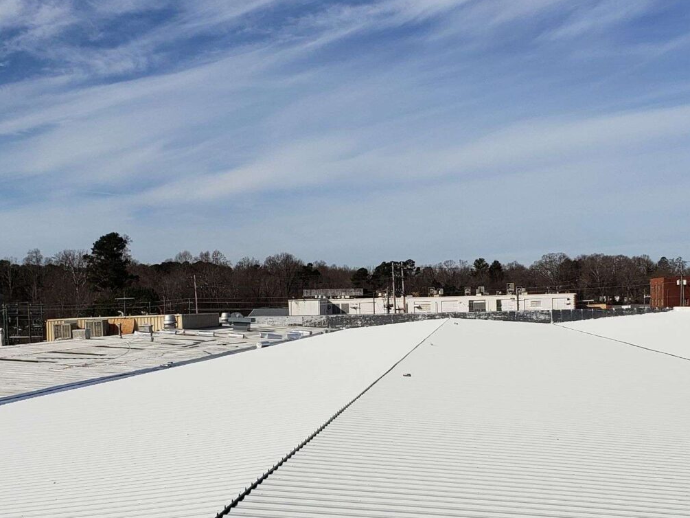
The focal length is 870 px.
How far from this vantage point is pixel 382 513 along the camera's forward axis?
639 centimetres

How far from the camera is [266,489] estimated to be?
7068 mm

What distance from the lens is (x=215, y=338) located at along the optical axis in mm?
42867

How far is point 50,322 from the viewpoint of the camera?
6110 cm

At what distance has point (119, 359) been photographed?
31.3 metres

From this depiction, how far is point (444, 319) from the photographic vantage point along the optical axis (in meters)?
57.3
